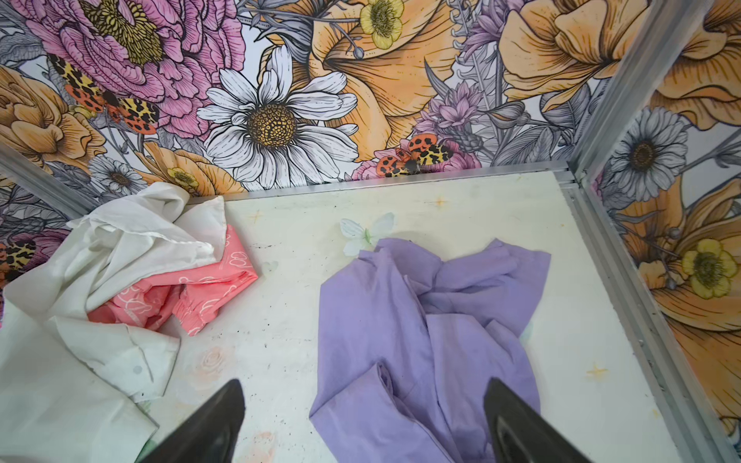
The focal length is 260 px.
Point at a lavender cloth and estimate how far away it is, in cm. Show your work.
Pixel: (423, 322)
Edge pixels: (318, 344), (527, 358)
Size in the image = sqrt((527 - 318)^2 + (358 - 344)^2) = 209 px
Real size ≈ 26.1 cm
Depth = focal length * real size / size in the image = 260 * 26.1 / 209 = 32.5 cm
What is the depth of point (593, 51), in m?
0.36
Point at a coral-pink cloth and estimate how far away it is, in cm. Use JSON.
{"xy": [191, 293], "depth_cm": 42.9}
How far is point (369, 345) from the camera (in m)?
0.33
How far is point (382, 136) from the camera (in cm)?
48.9
